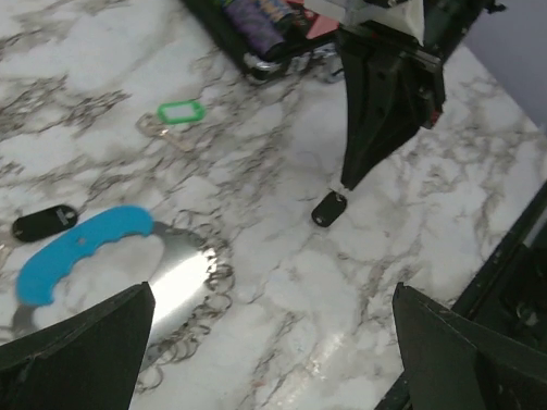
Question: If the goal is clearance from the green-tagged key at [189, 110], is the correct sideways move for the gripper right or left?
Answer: Right

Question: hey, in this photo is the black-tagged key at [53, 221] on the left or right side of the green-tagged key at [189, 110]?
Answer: Left

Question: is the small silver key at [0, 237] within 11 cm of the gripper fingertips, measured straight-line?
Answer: No

